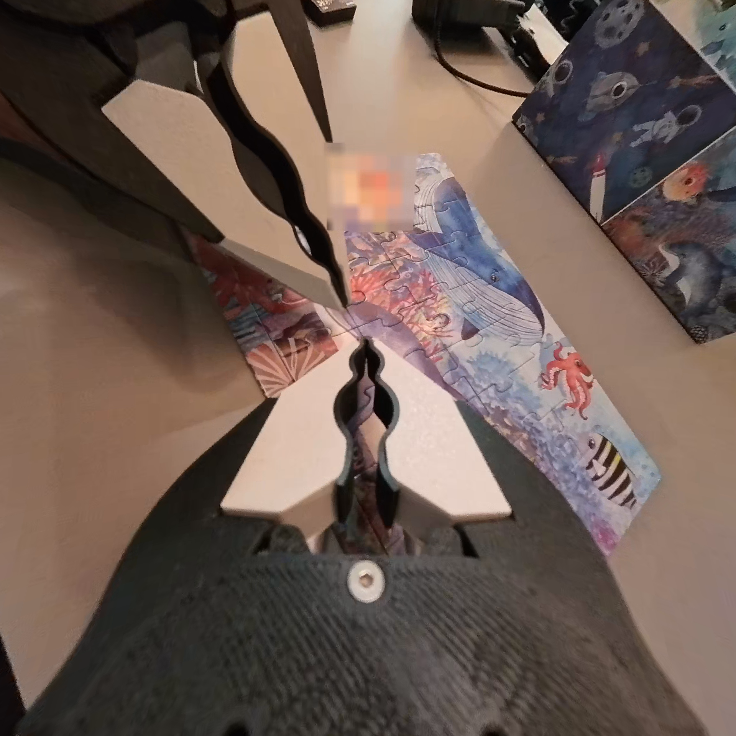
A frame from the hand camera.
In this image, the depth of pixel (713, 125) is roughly 0.246 m.
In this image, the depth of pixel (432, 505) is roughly 0.065 m.
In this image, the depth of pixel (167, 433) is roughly 0.127 m.
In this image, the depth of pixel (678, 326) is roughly 0.303 m.
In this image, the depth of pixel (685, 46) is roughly 0.239 m.
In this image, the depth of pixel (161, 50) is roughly 0.097 m.
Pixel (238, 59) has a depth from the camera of 0.097 m.
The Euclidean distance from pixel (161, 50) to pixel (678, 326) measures 0.427 m.
